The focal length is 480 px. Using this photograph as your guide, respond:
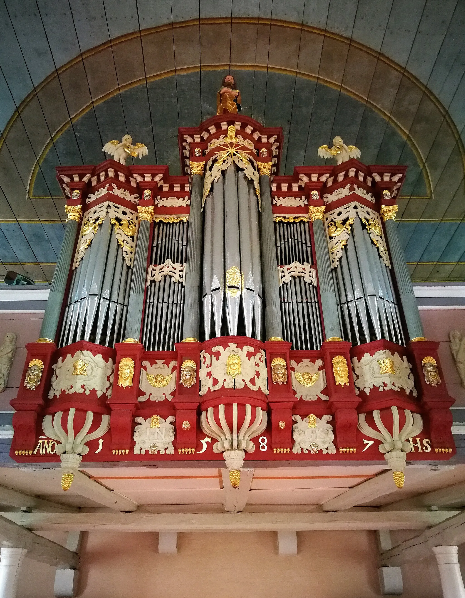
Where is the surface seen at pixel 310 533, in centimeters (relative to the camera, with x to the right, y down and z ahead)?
(121, 363, 742)

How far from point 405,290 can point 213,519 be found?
3685 millimetres

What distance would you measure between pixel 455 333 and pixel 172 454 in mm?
3329

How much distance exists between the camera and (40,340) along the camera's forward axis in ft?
15.5

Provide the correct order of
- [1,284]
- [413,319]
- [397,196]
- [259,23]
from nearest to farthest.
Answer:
1. [413,319]
2. [397,196]
3. [259,23]
4. [1,284]

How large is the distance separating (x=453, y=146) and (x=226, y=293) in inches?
242

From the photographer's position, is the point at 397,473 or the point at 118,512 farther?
the point at 118,512

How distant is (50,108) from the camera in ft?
26.9

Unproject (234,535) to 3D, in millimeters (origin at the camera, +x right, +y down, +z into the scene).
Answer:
(26, 3656, 7398)

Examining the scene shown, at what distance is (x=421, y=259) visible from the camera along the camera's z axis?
34.0 feet

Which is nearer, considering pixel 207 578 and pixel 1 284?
pixel 207 578

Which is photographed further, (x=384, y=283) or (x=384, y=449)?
(x=384, y=283)

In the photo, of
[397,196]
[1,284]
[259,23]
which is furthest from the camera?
[1,284]

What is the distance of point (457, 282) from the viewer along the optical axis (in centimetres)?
565

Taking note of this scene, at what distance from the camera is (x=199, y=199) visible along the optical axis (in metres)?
5.93

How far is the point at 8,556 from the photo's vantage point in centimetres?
562

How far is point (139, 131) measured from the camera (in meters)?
8.71

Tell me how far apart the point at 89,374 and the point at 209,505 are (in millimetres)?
3725

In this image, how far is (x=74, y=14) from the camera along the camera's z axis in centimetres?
729

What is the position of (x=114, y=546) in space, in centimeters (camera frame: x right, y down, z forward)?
(-181, 378, 732)

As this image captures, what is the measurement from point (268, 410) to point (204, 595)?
168 inches

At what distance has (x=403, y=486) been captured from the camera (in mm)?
5297

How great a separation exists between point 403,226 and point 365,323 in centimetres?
554
